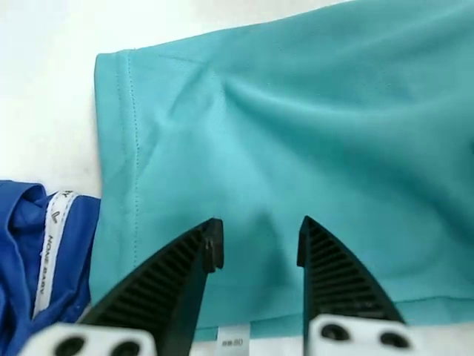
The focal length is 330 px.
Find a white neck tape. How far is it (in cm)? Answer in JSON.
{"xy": [52, 237], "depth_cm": 16.5}
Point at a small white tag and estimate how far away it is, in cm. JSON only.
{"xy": [233, 342], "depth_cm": 14.5}
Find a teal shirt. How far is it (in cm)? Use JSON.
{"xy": [297, 133], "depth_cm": 16.5}
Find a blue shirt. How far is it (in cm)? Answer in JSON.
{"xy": [18, 297], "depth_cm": 15.1}
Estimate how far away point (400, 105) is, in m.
0.16
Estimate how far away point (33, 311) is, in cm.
15.6
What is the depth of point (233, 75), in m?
0.18
